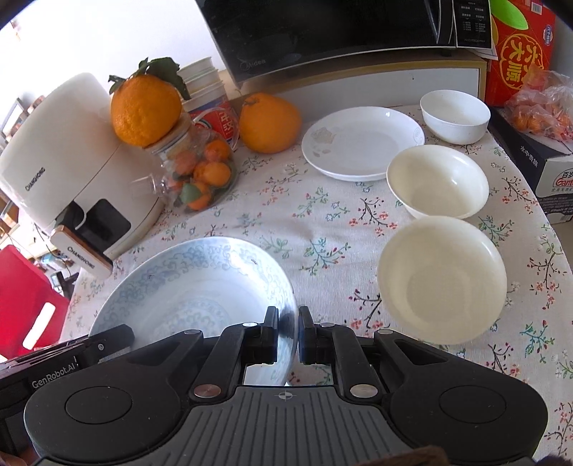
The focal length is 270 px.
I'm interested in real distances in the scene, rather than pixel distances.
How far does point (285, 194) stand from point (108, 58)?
0.520m

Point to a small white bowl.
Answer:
(455, 115)

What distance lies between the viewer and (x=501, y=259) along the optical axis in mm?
170

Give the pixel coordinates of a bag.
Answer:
(537, 108)

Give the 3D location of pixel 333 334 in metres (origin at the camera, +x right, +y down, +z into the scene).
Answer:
(0.017, 0.031, 0.091)

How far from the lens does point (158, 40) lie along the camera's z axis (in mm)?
365

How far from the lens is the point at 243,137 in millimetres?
392

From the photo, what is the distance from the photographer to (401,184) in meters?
0.272

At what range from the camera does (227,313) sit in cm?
17.0

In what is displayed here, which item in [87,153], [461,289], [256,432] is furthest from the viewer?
[87,153]

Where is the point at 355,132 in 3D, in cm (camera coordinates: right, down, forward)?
(10.7, -18.1, 38.0)

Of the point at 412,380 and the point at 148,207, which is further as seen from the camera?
the point at 148,207

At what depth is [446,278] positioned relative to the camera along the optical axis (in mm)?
221

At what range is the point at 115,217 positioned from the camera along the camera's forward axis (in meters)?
0.349

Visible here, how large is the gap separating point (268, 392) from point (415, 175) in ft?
0.975

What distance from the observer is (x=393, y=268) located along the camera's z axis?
0.708 ft

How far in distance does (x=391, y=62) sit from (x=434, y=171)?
242 mm

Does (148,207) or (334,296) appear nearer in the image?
(334,296)

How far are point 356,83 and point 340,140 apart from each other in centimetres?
13.1

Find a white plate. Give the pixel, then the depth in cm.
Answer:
(362, 143), 36.0 cm
